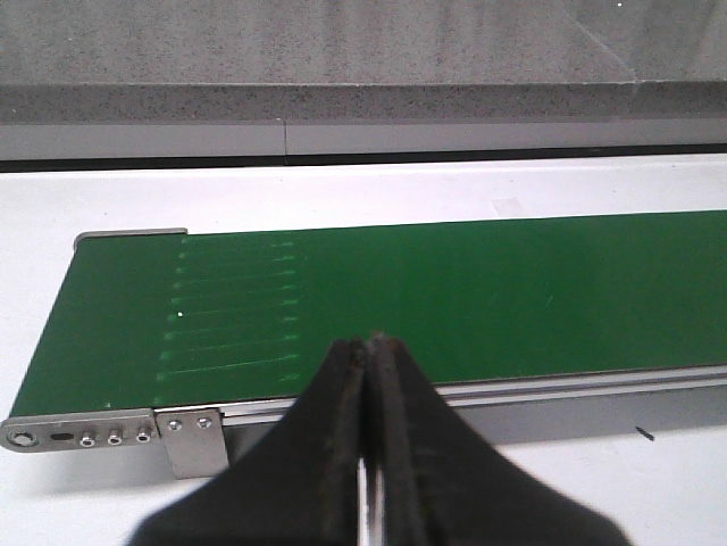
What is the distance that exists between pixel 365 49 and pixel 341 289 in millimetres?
349

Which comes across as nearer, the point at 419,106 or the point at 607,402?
the point at 607,402

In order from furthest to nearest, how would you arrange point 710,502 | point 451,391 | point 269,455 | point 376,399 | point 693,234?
point 693,234, point 710,502, point 451,391, point 376,399, point 269,455

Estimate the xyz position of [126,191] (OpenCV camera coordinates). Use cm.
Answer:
(-23.8, -5.6, 56.2)

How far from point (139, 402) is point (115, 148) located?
36.2cm

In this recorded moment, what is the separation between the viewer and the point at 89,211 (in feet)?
1.755

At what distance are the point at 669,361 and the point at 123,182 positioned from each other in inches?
20.02

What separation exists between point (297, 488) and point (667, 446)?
39.3cm

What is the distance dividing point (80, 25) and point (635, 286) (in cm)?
62.4

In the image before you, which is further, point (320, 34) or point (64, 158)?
point (320, 34)

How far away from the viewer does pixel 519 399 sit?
33.6 centimetres

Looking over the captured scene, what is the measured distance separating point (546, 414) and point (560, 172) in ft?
1.074

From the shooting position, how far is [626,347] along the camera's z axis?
348mm

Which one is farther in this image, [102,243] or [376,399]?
[102,243]

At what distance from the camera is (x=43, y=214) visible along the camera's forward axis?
0.527m

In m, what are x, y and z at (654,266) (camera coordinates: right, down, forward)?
(0.211, 0.014, 0.408)

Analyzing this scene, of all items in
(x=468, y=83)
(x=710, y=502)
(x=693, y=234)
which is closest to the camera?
(x=710, y=502)

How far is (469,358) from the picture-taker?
335 mm

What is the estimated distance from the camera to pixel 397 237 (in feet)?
1.386

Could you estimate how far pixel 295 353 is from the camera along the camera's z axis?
33.5cm

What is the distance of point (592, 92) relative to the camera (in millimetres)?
590

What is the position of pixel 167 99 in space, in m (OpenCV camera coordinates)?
(-0.191, -0.143, 0.542)

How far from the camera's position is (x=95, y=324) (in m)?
0.345
